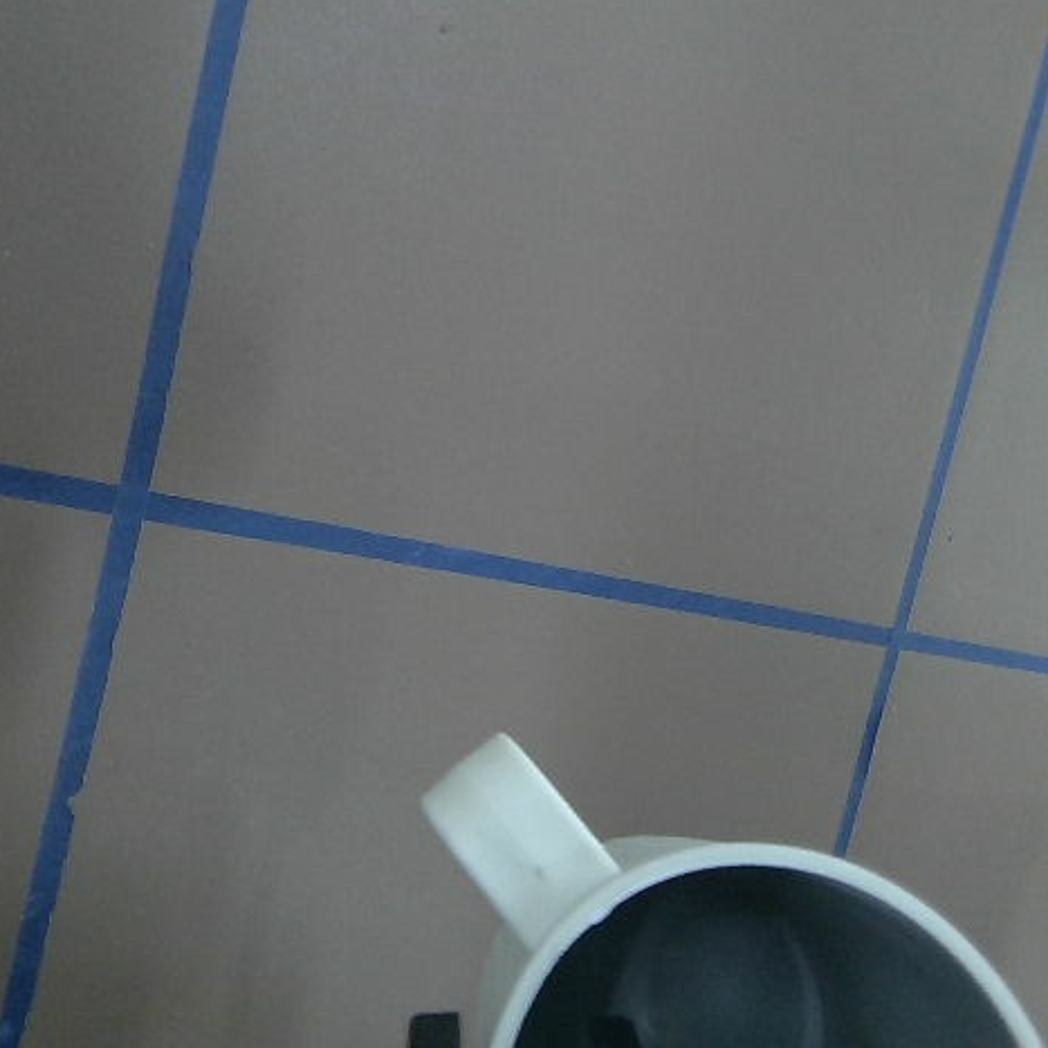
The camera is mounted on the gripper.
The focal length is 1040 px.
Operator: Teleop here, how wide is the handle so I can set the jaws, in centimetres? Just the number.
Robot: 2.0
Operator: How long is the handle in reality, in centimetres? Just the number.
Robot: 3.0
Operator: Where along the depth axis is the handle, counting from the camera, in centimetres? Just the number.
Robot: 17.9
